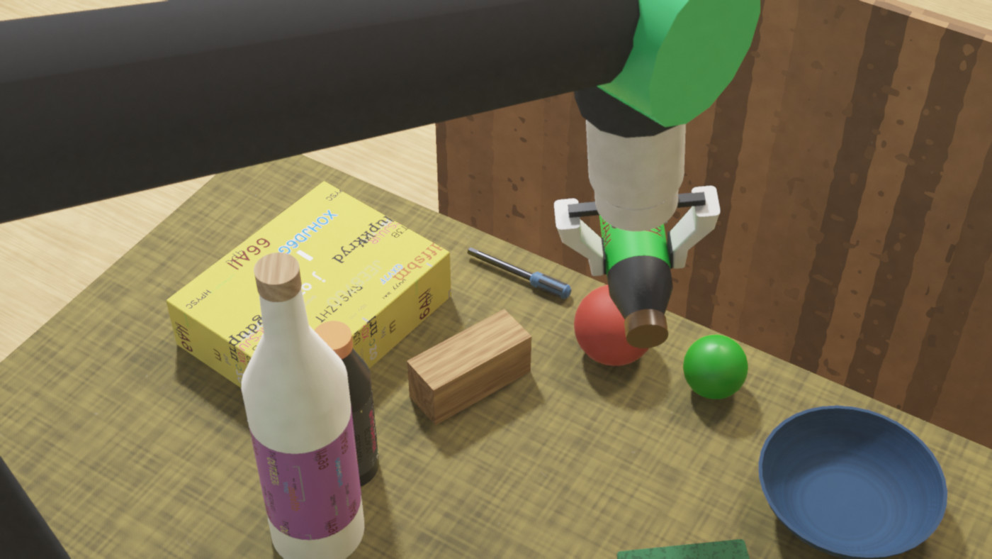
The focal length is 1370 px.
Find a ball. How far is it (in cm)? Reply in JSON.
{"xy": [715, 367], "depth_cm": 118.1}
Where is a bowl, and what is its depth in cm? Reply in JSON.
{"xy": [852, 482], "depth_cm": 115.2}
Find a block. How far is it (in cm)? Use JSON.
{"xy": [469, 366], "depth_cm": 118.3}
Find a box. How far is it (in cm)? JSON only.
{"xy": [338, 279], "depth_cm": 124.0}
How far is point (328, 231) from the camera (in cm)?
128.4
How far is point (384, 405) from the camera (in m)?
1.214
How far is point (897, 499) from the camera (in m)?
1.136
